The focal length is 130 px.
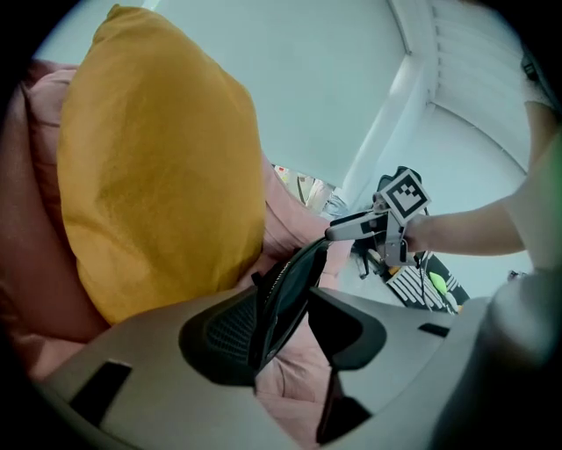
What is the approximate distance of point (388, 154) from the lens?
1093mm

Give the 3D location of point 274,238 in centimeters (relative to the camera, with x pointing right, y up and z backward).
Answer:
(-2.3, -4.4, -38.5)

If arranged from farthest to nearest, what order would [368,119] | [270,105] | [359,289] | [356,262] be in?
1. [356,262]
2. [359,289]
3. [368,119]
4. [270,105]

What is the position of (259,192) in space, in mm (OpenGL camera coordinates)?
(-53, 74, -301)

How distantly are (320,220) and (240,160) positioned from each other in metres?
0.309

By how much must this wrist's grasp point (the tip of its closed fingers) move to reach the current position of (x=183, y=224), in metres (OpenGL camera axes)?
(-0.120, 0.052, -0.022)

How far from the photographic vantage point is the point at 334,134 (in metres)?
0.839

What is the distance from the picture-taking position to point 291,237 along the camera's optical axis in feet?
1.290

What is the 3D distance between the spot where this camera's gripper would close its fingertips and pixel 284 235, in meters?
0.280

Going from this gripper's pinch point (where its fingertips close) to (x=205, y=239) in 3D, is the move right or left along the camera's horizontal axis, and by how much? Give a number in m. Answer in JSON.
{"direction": "left", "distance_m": 0.112}

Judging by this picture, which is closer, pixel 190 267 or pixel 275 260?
pixel 190 267

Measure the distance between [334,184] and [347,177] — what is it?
8.53 inches

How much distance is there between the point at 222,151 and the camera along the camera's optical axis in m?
0.167

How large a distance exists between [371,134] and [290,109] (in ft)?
3.273

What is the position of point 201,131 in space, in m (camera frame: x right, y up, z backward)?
(-0.098, 0.113, -0.127)

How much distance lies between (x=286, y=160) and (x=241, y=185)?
660 millimetres

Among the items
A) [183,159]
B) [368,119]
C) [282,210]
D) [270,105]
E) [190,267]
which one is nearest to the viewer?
[183,159]

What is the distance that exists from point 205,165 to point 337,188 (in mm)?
1425

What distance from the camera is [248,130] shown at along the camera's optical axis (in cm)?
21.3

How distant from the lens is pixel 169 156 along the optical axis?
10.2 centimetres

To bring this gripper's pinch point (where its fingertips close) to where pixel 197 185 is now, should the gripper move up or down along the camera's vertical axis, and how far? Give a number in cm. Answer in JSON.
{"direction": "up", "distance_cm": 10.0}

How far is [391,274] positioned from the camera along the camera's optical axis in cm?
129.8

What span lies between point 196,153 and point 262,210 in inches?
8.79

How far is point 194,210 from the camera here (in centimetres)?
14.3

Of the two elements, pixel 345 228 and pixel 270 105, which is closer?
pixel 345 228

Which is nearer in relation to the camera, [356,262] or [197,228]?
[197,228]

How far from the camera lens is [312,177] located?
1012 millimetres
